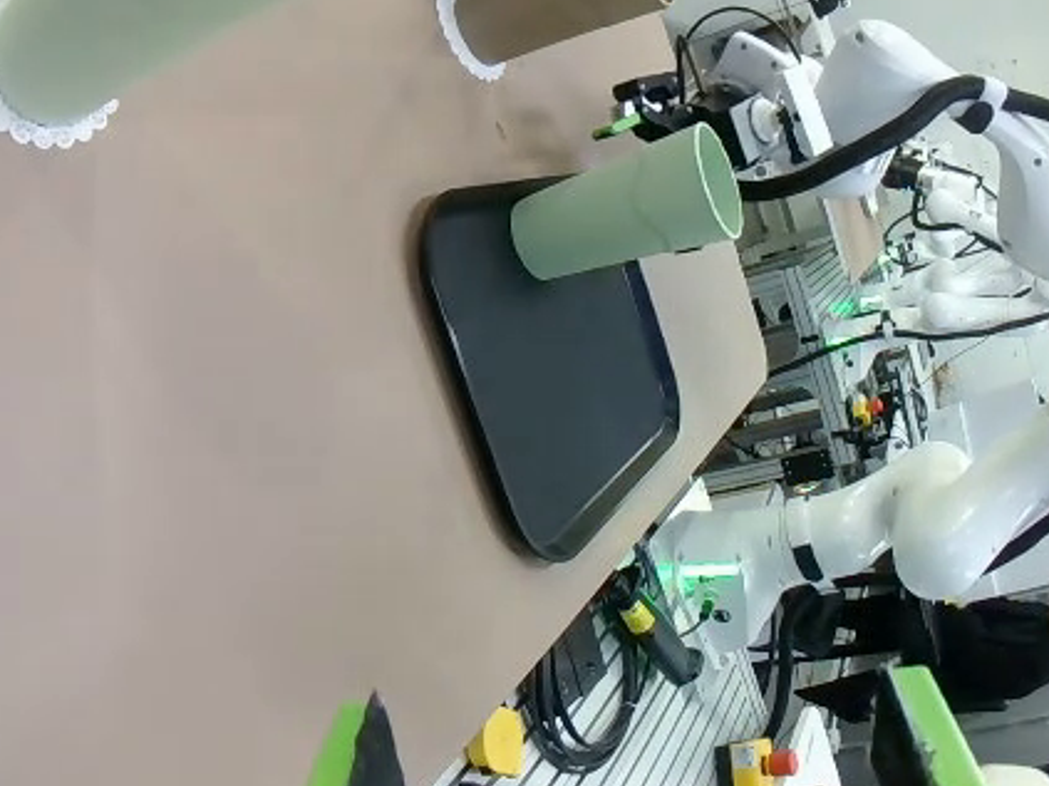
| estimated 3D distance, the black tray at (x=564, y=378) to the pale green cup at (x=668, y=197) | 6.7 in. |
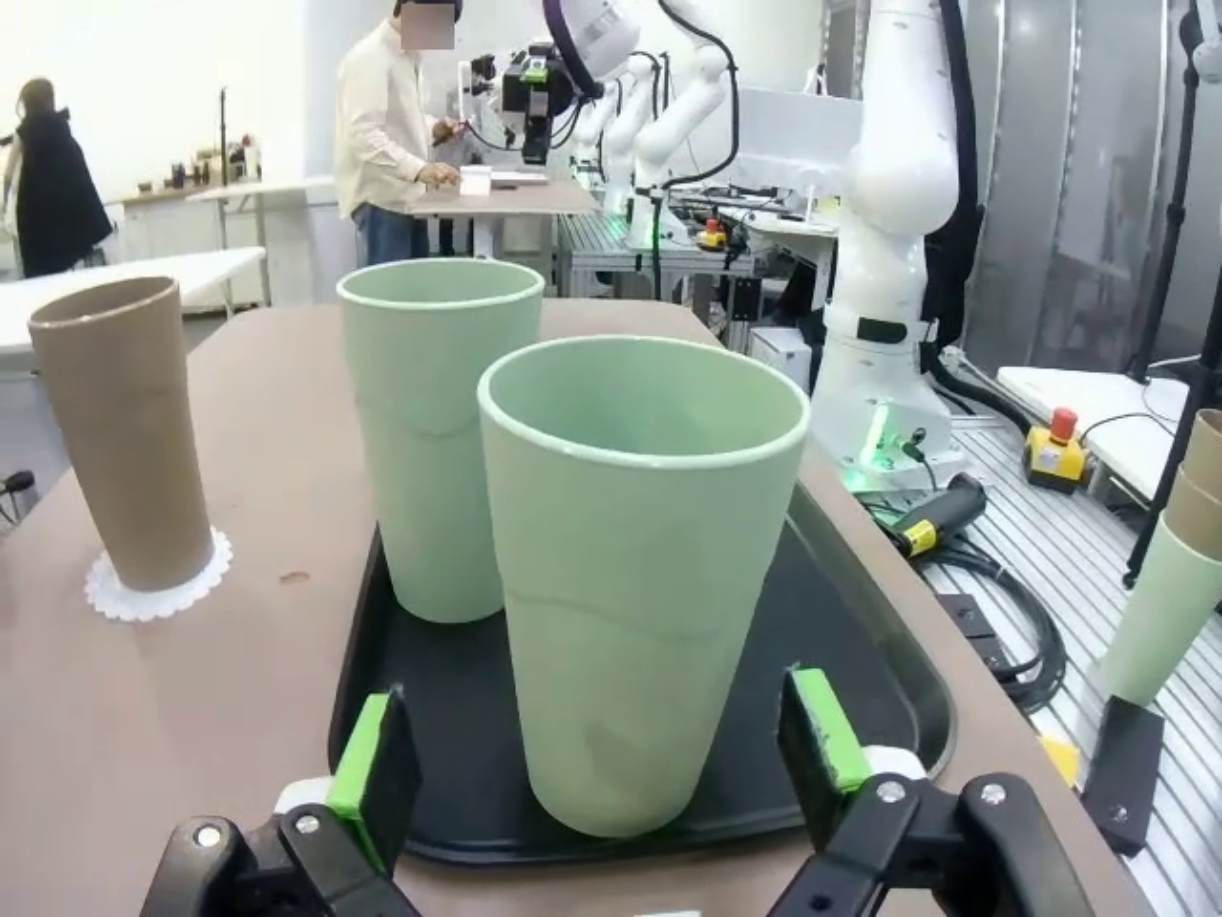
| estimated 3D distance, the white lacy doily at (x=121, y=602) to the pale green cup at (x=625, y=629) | 12.1 in. |
